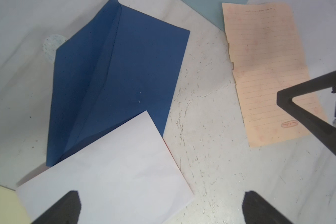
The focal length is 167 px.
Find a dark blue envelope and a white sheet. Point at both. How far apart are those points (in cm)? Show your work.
Dark blue envelope: at (117, 70), depth ≈ 22.6 cm
White sheet: at (109, 178), depth ≈ 20.6 cm
Difference in the image plane ≈ 12.8 cm
Depth difference = 22.6 - 20.6 = 2.0 cm
Straight-line distance = sqrt(difference in the image plane^2 + depth difference^2) = sqrt(12.8^2 + 2.0^2) = 13.0 cm
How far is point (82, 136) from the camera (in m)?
0.21
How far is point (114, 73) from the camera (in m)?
0.23
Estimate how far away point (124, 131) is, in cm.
21.6
